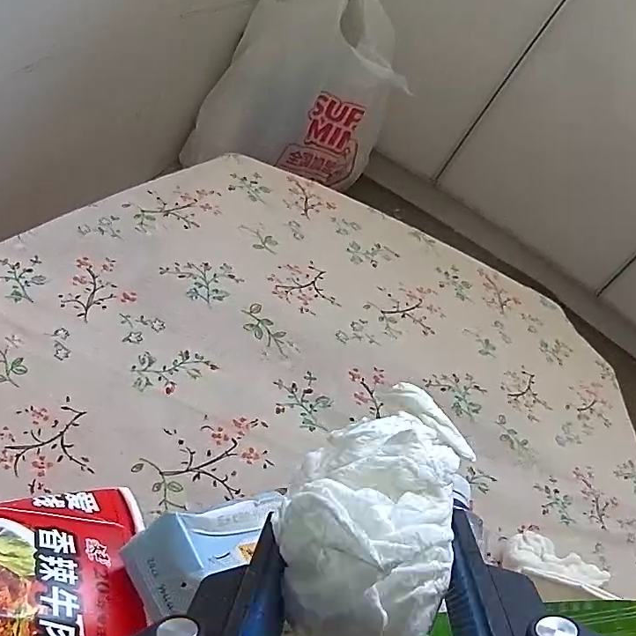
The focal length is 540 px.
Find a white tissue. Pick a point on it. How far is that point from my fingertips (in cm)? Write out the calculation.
Where the fingertips would meet: at (366, 538), depth: about 13.1 cm
White tissue: at (365, 519), depth: about 9.8 cm
Ahead = object depth - fingertip depth = 9.8 - 13.1 = -3.3 cm
Right of the fingertips: about 0.0 cm
Down from the fingertips: about -1.2 cm
Straight-line distance = sqrt(ahead^2 + right^2 + down^2) = sqrt((-3.3)^2 + 0.0^2 + (-1.2)^2) = 3.5 cm
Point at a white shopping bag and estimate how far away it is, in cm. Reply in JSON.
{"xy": [300, 97], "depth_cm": 69.5}
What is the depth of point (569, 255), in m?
0.995
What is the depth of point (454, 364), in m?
0.424
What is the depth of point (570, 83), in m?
0.756
